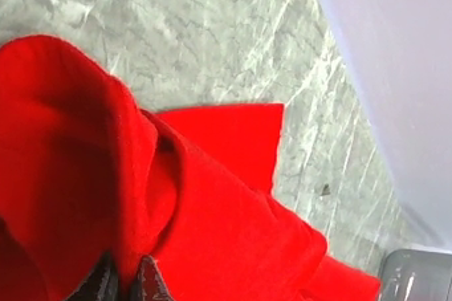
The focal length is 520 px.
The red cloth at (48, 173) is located four centimetres from the end effector's fingertips.
